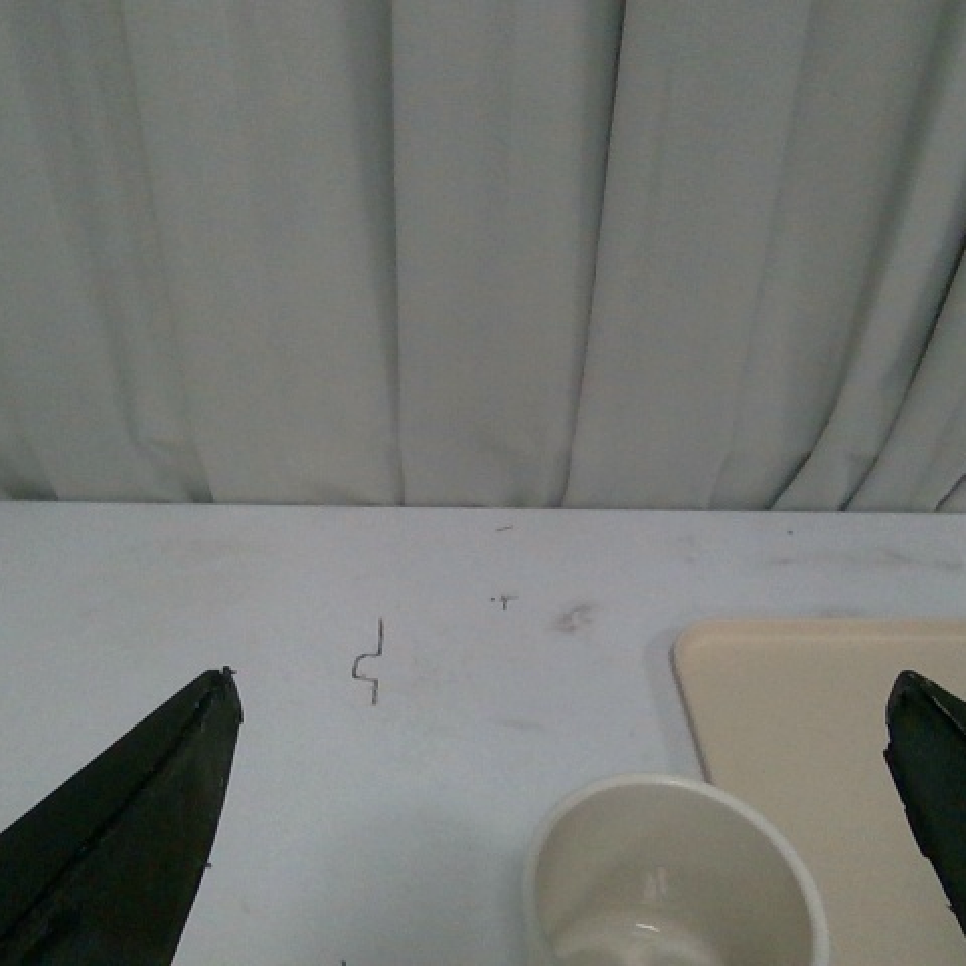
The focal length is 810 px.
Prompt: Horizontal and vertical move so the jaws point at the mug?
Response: Right by 0.061 metres, then down by 0.215 metres.

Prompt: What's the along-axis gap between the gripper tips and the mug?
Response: 0.120 metres.

